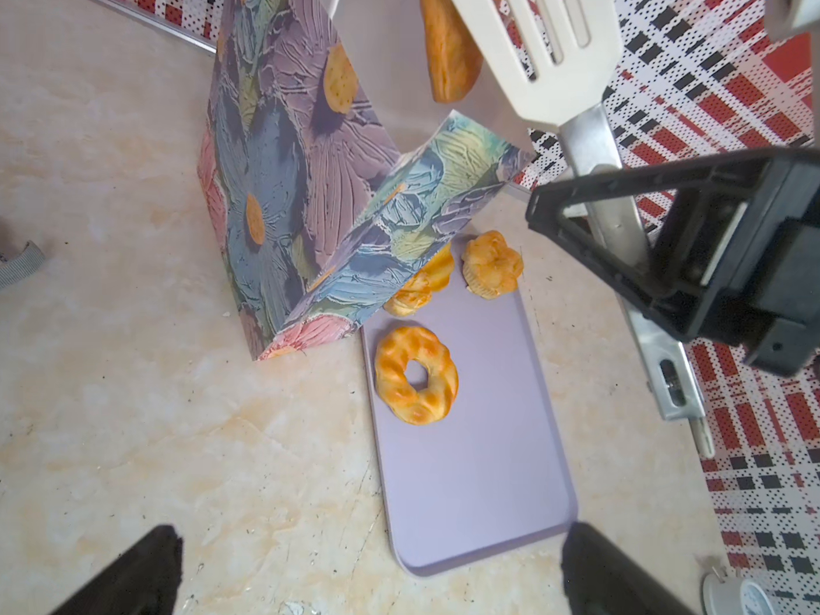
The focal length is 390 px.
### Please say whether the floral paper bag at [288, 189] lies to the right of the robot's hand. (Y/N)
N

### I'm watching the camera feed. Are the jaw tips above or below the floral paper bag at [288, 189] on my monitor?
below

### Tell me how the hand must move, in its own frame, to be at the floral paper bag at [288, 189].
4.8 centimeters left, 4.8 centimeters up, 18.9 centimeters forward

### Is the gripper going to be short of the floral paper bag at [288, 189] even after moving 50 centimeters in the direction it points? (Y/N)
N

